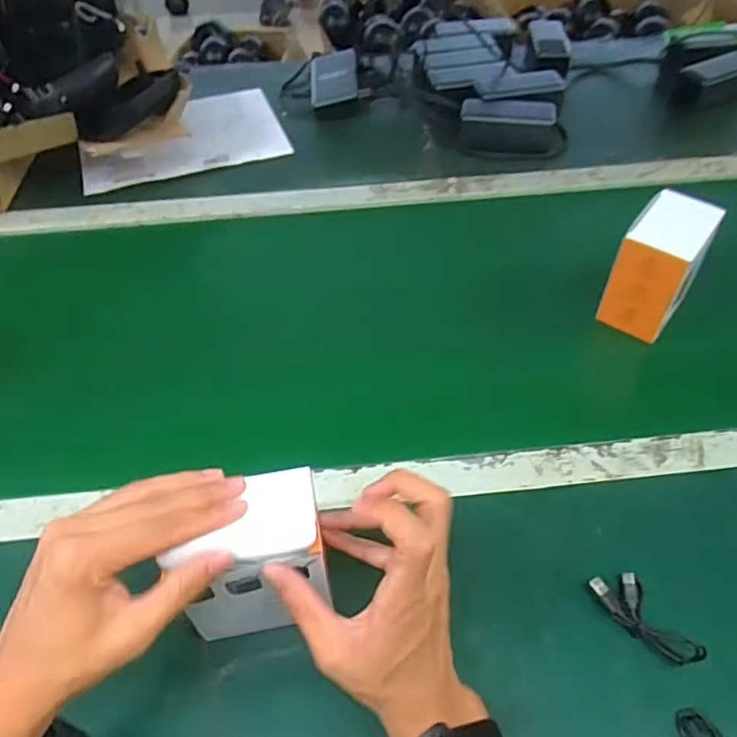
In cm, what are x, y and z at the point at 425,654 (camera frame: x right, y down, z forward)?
(3.4, 16.9, 35.9)

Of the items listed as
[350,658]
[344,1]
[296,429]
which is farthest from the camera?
[344,1]

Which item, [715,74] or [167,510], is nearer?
[167,510]

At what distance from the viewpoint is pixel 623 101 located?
1.01 metres

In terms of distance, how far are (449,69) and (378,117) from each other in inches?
4.99

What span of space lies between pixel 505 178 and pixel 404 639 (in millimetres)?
652

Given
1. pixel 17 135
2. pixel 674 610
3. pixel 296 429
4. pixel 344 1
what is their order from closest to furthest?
pixel 674 610 → pixel 17 135 → pixel 296 429 → pixel 344 1

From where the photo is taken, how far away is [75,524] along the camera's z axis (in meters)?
0.34

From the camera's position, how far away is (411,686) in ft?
1.17

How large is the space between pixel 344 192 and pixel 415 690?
0.63 metres

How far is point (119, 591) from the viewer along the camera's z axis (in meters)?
0.34

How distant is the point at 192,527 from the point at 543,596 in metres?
0.26

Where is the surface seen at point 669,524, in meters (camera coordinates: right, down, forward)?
(0.248, 0.129, 0.499)

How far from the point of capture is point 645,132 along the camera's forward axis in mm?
1016

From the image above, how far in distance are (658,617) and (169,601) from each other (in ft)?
1.13

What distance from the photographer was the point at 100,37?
865 mm

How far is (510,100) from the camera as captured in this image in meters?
0.86

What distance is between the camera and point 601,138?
1042 millimetres

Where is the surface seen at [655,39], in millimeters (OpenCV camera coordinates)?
(481, -549, 1012)

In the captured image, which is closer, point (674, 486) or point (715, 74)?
point (674, 486)

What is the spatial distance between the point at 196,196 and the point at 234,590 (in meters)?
0.59

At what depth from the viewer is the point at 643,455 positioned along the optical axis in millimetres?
539

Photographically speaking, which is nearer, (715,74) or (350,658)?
(350,658)
